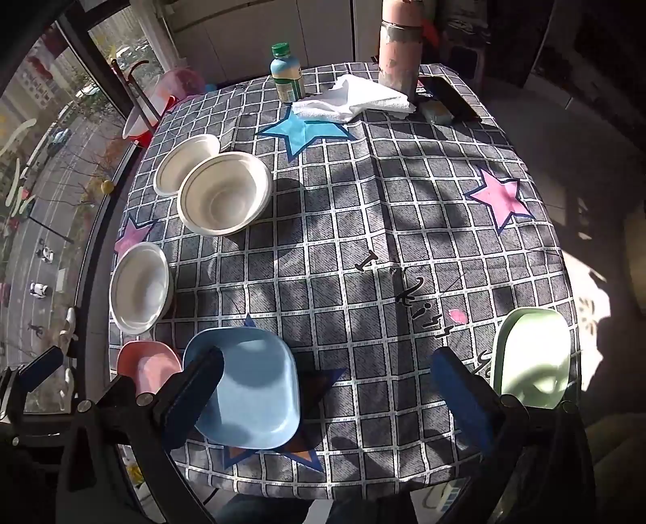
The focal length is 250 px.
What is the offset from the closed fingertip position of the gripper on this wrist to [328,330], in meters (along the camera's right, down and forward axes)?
(0.001, 0.030, 0.156)

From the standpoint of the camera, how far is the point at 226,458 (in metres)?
0.241

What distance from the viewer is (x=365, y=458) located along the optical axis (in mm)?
235

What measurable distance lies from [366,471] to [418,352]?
16.5 centimetres

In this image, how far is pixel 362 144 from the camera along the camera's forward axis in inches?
14.33

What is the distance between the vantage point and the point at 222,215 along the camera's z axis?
341 millimetres

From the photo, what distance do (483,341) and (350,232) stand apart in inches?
9.00

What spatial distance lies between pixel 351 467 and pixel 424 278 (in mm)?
255

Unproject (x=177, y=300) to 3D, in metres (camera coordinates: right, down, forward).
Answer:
(-0.218, 0.039, 0.313)

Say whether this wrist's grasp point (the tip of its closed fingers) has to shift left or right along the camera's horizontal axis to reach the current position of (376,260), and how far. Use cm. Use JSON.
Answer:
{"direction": "right", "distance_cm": 6.1}

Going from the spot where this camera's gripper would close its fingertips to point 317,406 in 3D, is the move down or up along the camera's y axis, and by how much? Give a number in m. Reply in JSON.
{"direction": "down", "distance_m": 0.118}

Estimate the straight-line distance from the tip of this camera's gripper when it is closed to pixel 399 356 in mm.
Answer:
173

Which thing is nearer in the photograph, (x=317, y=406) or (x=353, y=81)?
(x=317, y=406)

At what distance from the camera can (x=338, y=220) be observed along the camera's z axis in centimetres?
32.7

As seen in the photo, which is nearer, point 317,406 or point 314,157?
point 317,406

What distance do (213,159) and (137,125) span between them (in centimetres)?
144.1

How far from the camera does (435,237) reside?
1.014 feet

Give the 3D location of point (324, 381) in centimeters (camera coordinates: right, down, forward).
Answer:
(-0.3, 12.4, 26.8)

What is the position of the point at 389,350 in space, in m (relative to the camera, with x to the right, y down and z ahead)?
(0.072, 0.090, 0.272)

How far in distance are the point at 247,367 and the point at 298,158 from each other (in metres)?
0.318

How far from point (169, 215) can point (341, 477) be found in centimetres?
47.7

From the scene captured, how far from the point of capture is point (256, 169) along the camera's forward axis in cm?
32.2

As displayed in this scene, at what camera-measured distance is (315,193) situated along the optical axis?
13.48 inches

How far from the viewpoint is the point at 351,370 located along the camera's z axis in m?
0.269
